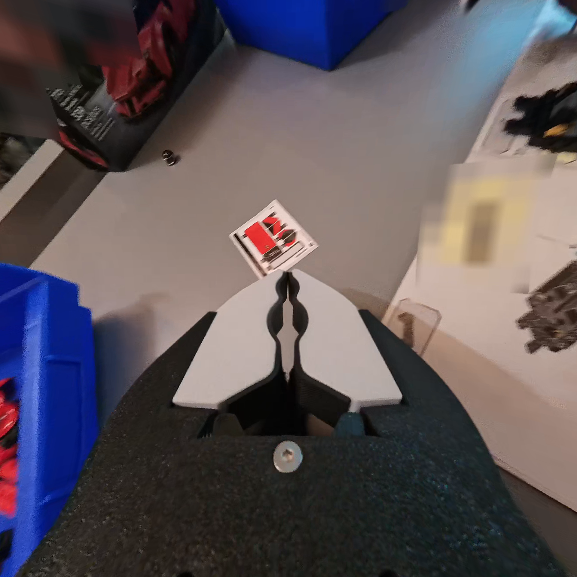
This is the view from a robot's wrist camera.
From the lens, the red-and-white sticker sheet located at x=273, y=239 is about 20.6 cm away.
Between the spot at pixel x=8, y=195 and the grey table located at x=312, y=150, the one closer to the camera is the grey table located at x=312, y=150.
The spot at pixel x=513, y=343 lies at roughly 13.6 cm from the camera.
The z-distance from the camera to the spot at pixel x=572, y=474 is 11.3 cm.
